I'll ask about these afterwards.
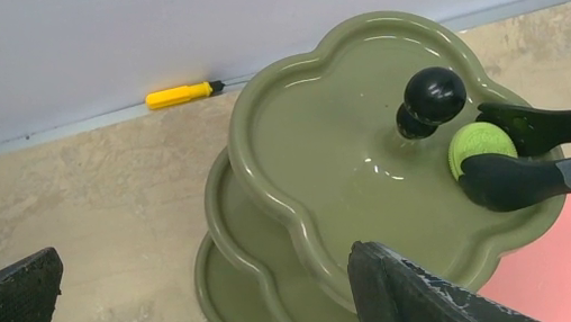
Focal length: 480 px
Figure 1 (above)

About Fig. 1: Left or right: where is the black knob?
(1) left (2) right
(2)

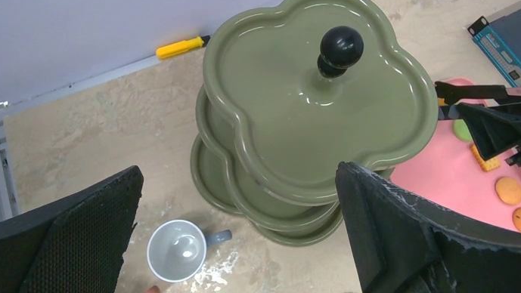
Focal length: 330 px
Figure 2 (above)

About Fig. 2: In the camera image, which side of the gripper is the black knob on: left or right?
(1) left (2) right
(2)

